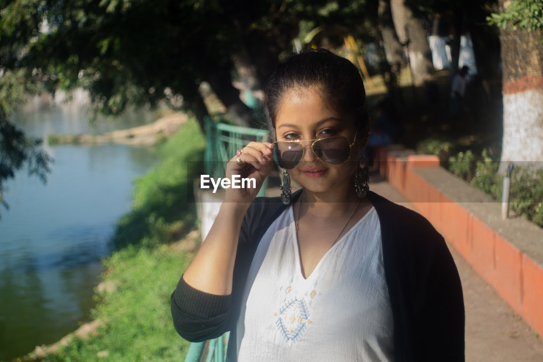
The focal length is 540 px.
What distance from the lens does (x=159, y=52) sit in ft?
28.0

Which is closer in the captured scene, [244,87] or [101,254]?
[101,254]

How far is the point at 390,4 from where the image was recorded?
13.9 m

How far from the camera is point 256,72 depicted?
34.1ft

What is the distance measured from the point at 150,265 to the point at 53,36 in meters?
3.86

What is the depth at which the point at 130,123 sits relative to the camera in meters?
36.9

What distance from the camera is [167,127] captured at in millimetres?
30066

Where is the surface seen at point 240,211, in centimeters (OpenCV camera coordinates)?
(-8, 8, 142)

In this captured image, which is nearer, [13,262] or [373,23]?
[13,262]

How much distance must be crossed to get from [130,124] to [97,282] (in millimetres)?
27169

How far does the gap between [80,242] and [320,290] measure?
475 inches

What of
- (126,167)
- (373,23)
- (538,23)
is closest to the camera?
(538,23)

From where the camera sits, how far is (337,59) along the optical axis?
139 centimetres

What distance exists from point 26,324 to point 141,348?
3752 millimetres

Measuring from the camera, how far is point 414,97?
41.7 ft

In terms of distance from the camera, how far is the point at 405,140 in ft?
31.6

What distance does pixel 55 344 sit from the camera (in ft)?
24.9

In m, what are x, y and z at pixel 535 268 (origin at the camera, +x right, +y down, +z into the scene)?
(1.58, 0.53, 3.24)

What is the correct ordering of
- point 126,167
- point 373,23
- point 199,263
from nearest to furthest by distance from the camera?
point 199,263 → point 373,23 → point 126,167

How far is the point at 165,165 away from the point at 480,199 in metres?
14.2

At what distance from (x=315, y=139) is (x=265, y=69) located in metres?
9.47

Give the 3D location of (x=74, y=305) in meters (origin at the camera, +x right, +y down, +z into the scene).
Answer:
(-3.42, 2.16, 9.38)
